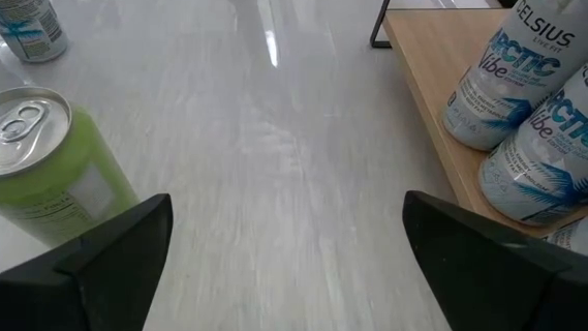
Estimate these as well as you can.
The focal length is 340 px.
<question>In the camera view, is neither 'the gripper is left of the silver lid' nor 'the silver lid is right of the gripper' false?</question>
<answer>no</answer>
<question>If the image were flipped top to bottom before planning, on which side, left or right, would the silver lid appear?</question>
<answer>left</answer>
